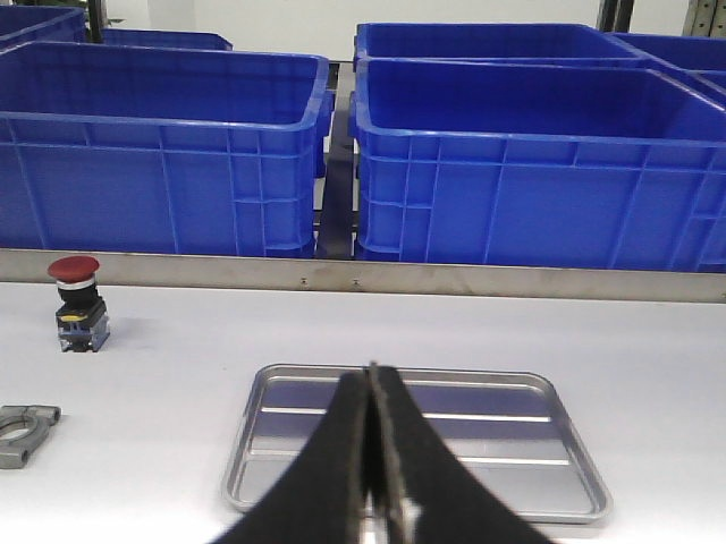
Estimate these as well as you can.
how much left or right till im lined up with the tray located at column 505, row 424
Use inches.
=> 4.1 inches right.
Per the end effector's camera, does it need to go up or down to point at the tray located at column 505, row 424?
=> Down.
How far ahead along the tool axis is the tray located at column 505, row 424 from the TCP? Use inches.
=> About 9.8 inches.
